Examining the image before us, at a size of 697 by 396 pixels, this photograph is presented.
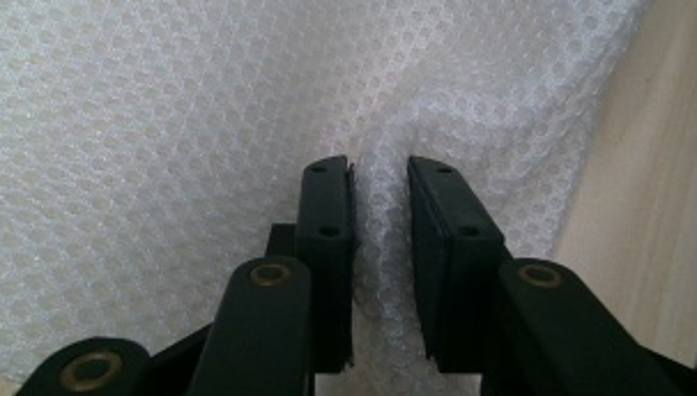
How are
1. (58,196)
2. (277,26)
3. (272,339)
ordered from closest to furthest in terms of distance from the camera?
(272,339) < (58,196) < (277,26)

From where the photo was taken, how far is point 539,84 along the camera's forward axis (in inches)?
4.17

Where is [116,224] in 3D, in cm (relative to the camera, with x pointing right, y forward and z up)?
(-5.2, 11.1, -0.6)

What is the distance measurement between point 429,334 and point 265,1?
0.096 metres

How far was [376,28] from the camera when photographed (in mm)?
118

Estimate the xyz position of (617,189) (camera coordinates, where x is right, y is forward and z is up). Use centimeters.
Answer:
(6.7, 12.5, 0.2)

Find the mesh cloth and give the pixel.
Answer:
(141,72)

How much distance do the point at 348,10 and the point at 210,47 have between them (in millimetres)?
39

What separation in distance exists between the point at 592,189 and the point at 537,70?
1.45 inches

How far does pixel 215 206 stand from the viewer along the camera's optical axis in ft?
0.373

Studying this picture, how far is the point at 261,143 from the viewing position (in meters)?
0.117

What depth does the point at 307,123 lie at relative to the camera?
117mm

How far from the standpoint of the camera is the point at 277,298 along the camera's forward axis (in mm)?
69

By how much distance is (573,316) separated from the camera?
2.47 inches

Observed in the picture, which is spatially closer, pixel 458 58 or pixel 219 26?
pixel 458 58

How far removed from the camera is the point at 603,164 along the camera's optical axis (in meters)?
0.127

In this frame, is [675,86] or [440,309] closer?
[440,309]
